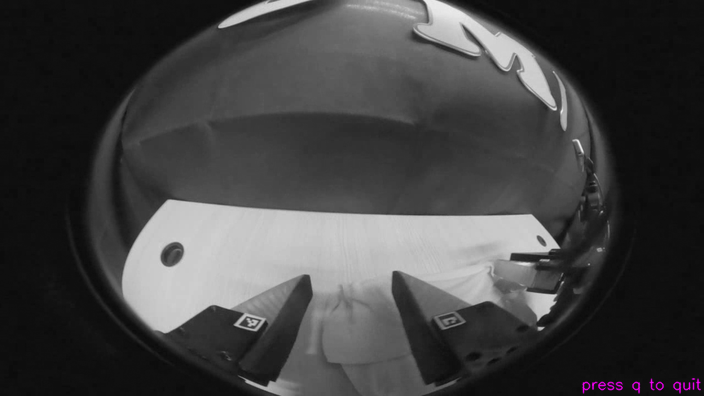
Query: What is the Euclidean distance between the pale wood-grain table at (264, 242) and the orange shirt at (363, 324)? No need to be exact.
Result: 20 cm
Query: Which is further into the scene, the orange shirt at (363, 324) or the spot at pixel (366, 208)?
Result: the spot at pixel (366, 208)
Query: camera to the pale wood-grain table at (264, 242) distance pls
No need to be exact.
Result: 25 cm
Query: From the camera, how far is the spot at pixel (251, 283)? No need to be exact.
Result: 18 cm
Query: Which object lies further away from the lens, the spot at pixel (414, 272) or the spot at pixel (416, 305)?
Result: the spot at pixel (414, 272)
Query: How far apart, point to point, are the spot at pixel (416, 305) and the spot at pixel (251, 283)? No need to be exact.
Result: 20 cm
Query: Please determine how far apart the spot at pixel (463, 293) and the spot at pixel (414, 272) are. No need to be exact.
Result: 9 cm
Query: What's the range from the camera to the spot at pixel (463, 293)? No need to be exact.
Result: 19 cm
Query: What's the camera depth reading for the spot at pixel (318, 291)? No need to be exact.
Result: 19 cm
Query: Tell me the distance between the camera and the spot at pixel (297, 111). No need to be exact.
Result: 21 cm
